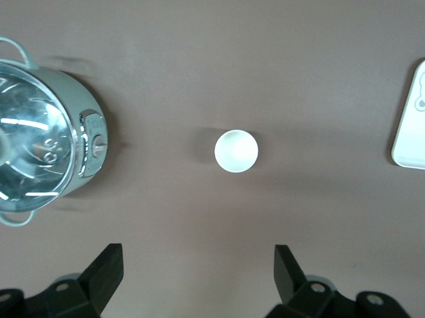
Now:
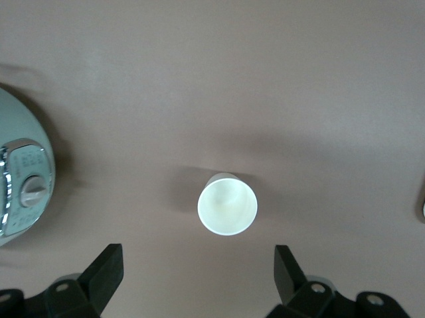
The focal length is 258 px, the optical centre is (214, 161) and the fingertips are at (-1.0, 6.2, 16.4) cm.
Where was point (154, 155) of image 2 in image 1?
[179, 120]
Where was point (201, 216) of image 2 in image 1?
[217, 158]
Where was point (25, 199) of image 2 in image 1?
[95, 151]
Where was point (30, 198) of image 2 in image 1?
[97, 150]
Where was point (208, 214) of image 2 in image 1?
[221, 157]
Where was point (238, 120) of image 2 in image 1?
[242, 90]
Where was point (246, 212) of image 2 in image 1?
[250, 155]
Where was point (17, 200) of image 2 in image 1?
[91, 151]
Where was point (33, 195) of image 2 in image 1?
[99, 147]
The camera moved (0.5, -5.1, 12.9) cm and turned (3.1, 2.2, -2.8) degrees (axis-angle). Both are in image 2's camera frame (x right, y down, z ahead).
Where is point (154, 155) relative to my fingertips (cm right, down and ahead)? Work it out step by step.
Match in image 1: (179, 120)
Lens distortion: small
Without the rotation = (179, 120) rotated by (-3.1, -2.2, 2.8) degrees = (171, 132)
Disparity in y = 132 - 155 = -23 px
Pixels from centre = 132 - 161 = -29 px
Depth = (focal length · move down - pixels from centre · move ahead) / disparity = (258 · (-5.1) - (-29) · 12.9) / (-23) = (-1315.8 - (-374.1)) / (-23) = -941.7 / (-23) = 40.9 cm
Right of the camera = (x - centre x) · depth / focal length = (154 - 214) · 40.9 / 258 = -9.5 cm
Down from the camera = (y - centre y) · depth / focal length = (155 - 161) · 40.9 / 258 = -1.0 cm
From the fingertips = (right, down, depth) - fingertips = (-9.5, -1.0, 40.9) - (-1.0, 6.2, 16.4) = (-8.5, -7.2, 24.5) cm
Between the fingers? no
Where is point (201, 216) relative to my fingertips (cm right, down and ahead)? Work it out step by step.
Match in image 1: (217, 158)
Lens distortion: small
Without the rotation = (217, 158) rotated by (-3.1, -2.2, 2.8) degrees = (207, 172)
Disparity in y = 172 - 216 = -44 px
Pixels from centre = 172 - 161 = 11 px
Depth = (focal length · move down - pixels from centre · move ahead) / disparity = (258 · (-5.1) - 11 · 12.9) / (-44) = (-1315.8 - 141.9) / (-44) = -1457.7 / (-44) = 33.1 cm
Right of the camera = (x - centre x) · depth / focal length = (201 - 214) · 33.1 / 258 = -1.7 cm
Down from the camera = (y - centre y) · depth / focal length = (216 - 161) · 33.1 / 258 = 7.1 cm
From the fingertips = (right, down, depth) - fingertips = (-1.7, 7.1, 33.1) - (-1.0, 6.2, 16.4) = (-0.7, 0.9, 16.7) cm
Between the fingers? no
